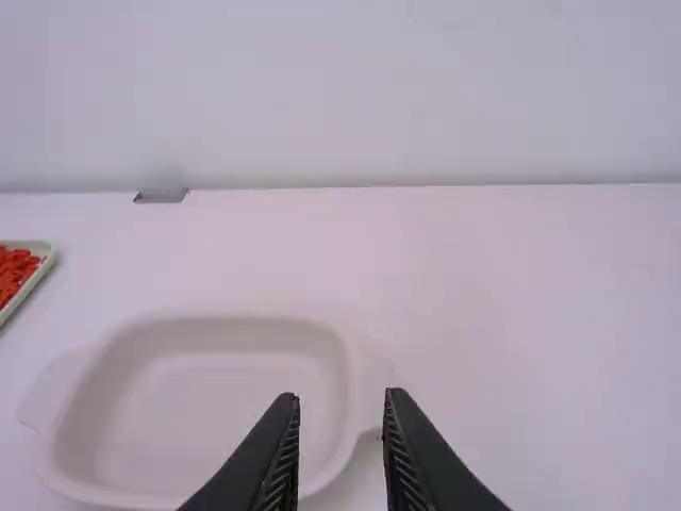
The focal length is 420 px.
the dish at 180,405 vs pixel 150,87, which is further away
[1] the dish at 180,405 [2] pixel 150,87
2
